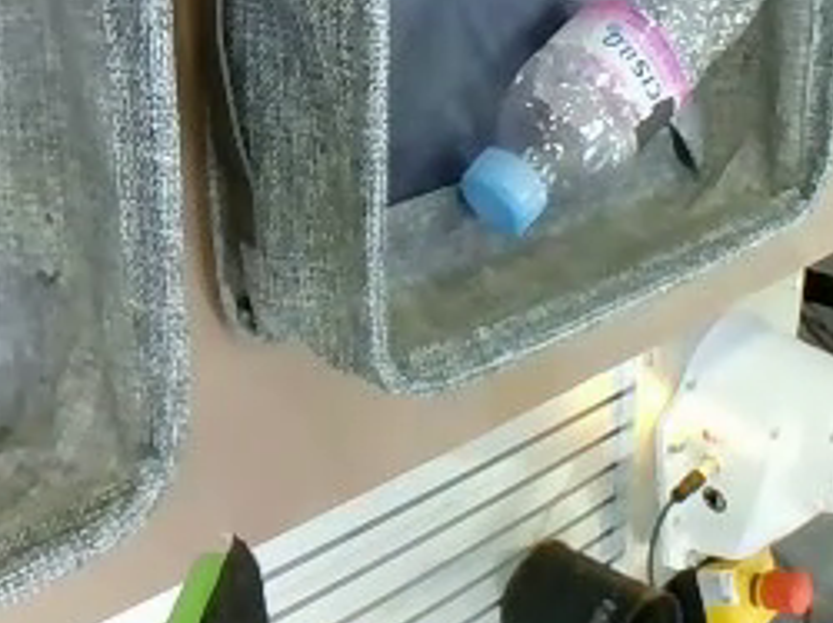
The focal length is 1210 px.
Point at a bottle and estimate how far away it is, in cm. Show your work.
Position in the image: (611, 74)
Endpoints: (565, 24), (664, 123)
Size in the image = √((664 - 565)² + (123 - 24)²) = 140 px
Physical size ≈ 5.4 cm
Distance from the camera = focal length · physical size / size in the image = 1210 · 5.4 / 140 = 46.7 cm
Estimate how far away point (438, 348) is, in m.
0.39
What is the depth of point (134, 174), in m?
0.27
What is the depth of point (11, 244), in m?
0.31
